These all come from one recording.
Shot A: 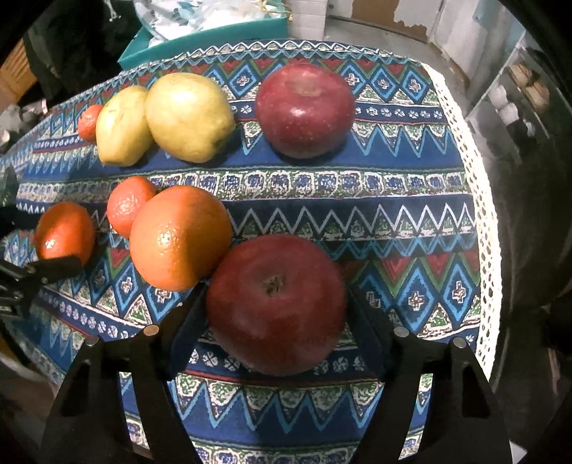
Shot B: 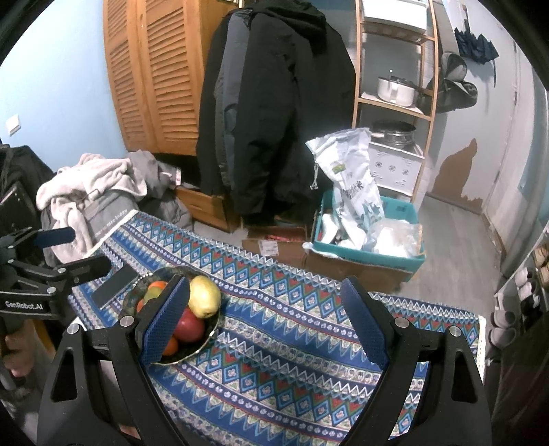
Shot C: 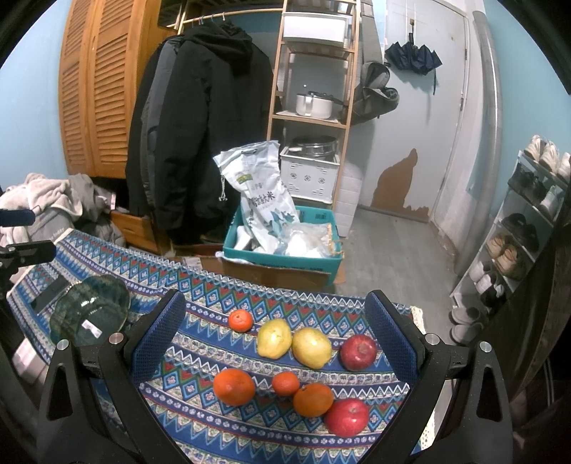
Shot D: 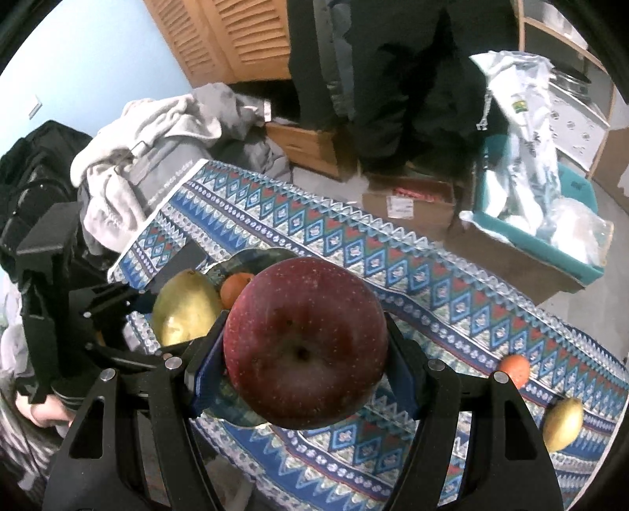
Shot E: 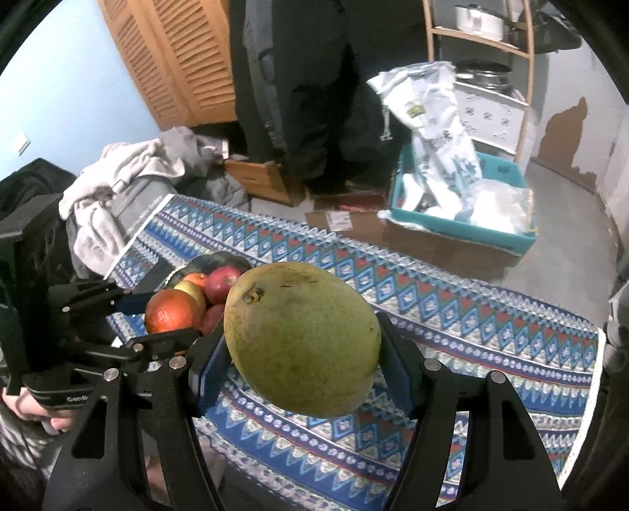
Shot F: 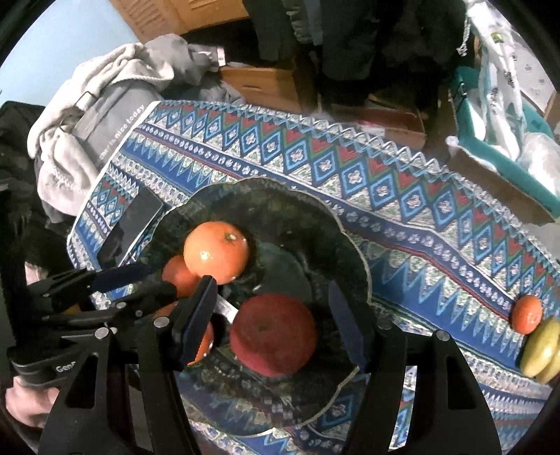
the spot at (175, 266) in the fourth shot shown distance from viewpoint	42.0 centimetres
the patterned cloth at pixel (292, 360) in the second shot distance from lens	32.7 centimetres
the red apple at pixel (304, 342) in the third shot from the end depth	7.9 centimetres
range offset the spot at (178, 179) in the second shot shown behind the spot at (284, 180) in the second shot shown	34.9 centimetres
